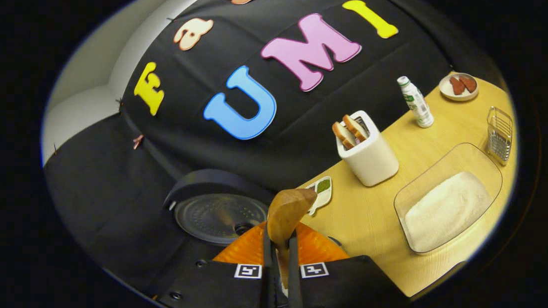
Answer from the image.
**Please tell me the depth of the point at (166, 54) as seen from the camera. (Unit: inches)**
23.9 inches

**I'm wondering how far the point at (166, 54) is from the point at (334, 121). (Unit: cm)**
105.1 centimetres

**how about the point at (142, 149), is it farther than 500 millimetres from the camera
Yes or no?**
yes

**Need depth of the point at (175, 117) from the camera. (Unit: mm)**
751 millimetres

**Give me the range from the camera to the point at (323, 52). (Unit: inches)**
20.5 inches

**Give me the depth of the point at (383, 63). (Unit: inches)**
18.5 inches

